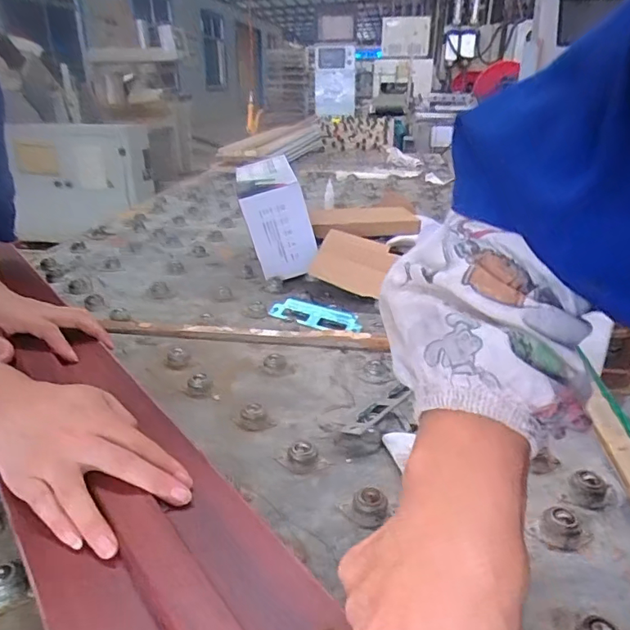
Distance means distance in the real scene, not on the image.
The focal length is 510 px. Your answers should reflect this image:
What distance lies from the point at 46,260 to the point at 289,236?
1.556ft

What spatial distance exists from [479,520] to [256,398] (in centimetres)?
35.3

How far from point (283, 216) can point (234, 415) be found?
0.38 meters

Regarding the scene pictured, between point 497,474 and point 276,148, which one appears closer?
point 497,474

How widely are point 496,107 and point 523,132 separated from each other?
1.65 inches

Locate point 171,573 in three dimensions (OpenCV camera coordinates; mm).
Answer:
(-81, 146, 287)

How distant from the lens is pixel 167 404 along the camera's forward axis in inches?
20.85

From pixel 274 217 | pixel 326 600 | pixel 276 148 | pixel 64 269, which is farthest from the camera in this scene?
pixel 276 148

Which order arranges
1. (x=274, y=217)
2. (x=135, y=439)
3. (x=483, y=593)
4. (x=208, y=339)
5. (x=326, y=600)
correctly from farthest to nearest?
1. (x=274, y=217)
2. (x=208, y=339)
3. (x=135, y=439)
4. (x=326, y=600)
5. (x=483, y=593)

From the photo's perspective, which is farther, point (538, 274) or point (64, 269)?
point (64, 269)

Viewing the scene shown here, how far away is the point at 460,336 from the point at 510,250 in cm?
5.8

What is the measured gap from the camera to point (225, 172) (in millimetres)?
1681

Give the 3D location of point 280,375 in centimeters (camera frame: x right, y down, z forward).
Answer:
(-4.0, 6.9, 58.1)

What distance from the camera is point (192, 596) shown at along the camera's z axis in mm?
277

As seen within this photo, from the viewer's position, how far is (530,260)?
245mm

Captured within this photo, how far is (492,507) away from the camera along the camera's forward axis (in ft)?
0.69

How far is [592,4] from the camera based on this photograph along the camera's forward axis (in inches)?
80.01

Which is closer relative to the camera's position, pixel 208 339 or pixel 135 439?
pixel 135 439

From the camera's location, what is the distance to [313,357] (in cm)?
61.8

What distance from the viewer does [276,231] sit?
2.634 feet

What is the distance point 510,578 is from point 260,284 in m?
0.67

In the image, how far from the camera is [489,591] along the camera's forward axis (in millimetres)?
200

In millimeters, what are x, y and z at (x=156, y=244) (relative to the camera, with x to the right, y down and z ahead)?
(-321, -143, 1032)
